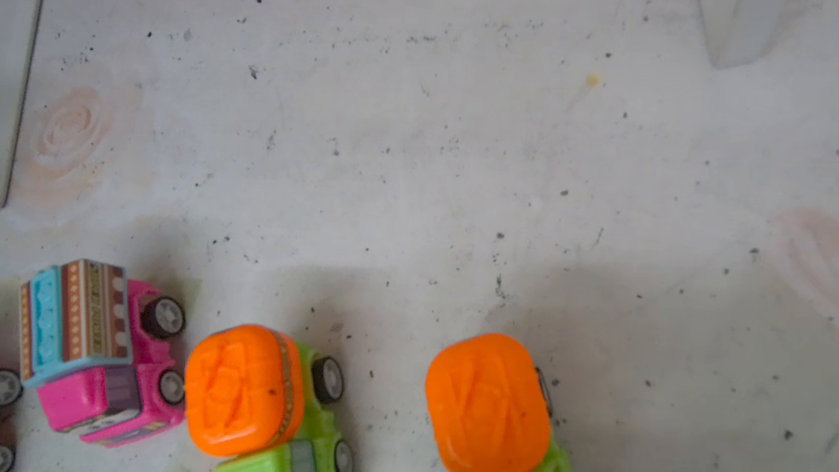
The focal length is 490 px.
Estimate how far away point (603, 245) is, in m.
0.142
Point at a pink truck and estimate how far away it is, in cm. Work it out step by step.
Pixel: (100, 323)
Endpoints: (102, 263), (102, 444)
Span in the image = 444 - 263 = 181 px
Physical span ≈ 5.2 cm
Depth = focal length × physical span / span in the image = 490 × 5.2 / 181 = 14.1 cm
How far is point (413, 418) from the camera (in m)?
0.143
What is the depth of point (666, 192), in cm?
14.1
